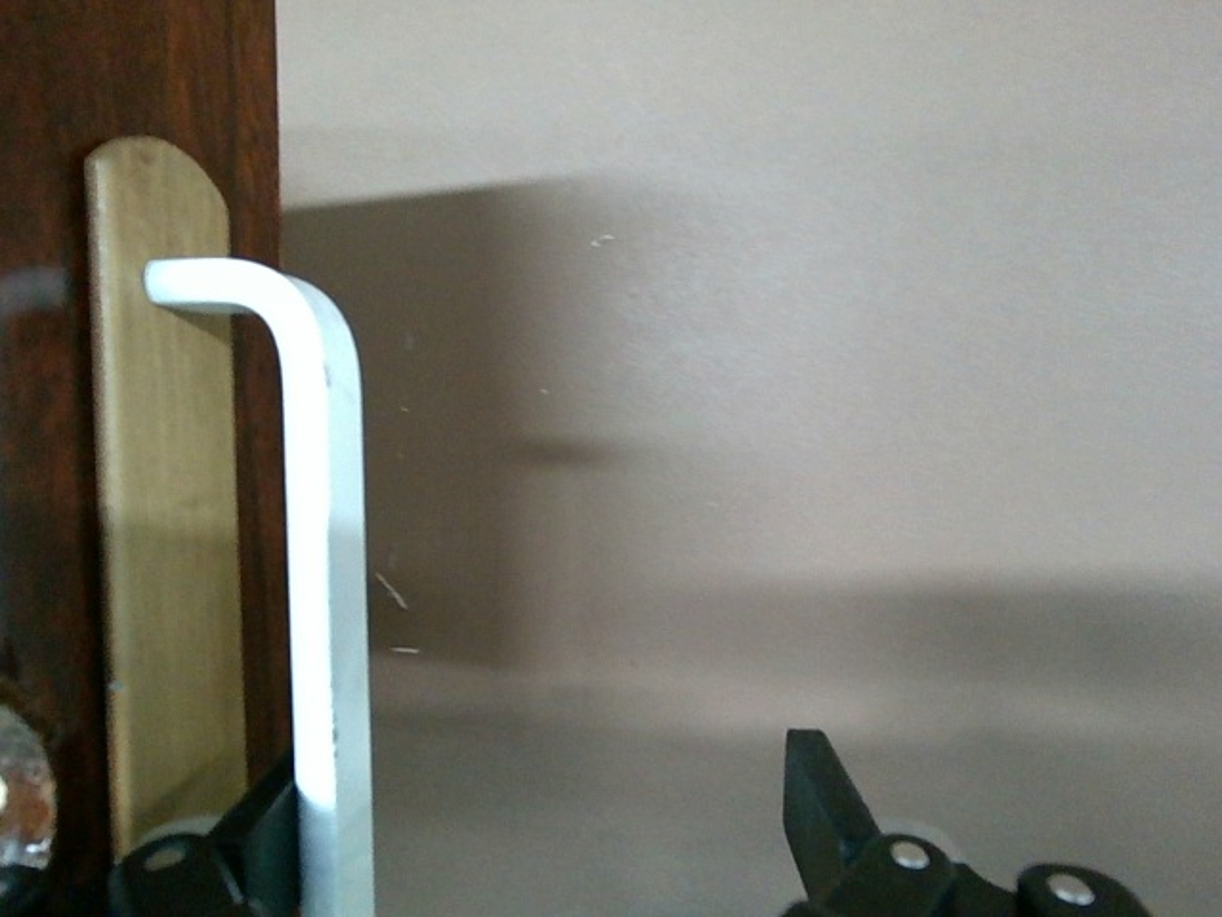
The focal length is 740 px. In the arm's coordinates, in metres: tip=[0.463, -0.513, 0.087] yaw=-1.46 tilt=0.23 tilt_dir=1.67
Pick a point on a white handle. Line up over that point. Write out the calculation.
White handle: pixel (319, 371)
Going straight down, the gripper lands at: (652, 620)
Error right in the picture: about -0.025 m
Error up in the picture: about 0.081 m
Picture right, in the arm's axes = (cos(yaw), sin(yaw)) = (cos(-1.46), sin(-1.46)) = (0.111, -0.994)
Picture up, in the arm's axes = (-sin(yaw), cos(yaw)) = (0.994, 0.111)
Move = error right * picture right + error up * picture up = -0.025 * (0.111, -0.994) + 0.081 * (0.994, 0.111) = (0.078, 0.034) m
Goal = tip + move = (0.463, -0.513) + (0.078, 0.034) = (0.541, -0.479) m
Distance to move = sqrt(0.078^2 + 0.034^2) = 0.085 m
Lined up before moving (within 0.02 m)? 0.085 >= 0.02, so no
